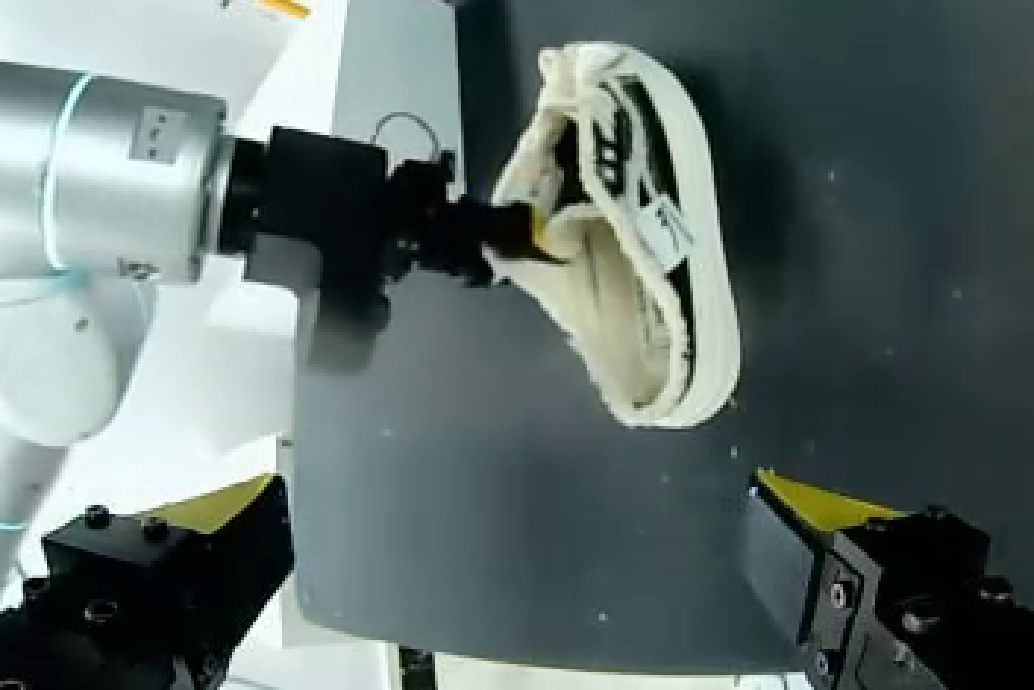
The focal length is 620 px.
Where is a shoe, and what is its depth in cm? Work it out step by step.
Position in the image: (612, 165)
Edges: (488, 259), (717, 221)
Apparent size = sqrt((717 - 488)**2 + (259 - 221)**2) = 232 px
Real size ~ 12.7 cm
Depth = focal length * real size / apparent size = 620 * 12.7 / 232 = 33.9 cm
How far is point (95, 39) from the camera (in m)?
1.483
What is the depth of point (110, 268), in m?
0.245
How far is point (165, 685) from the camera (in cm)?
5.8
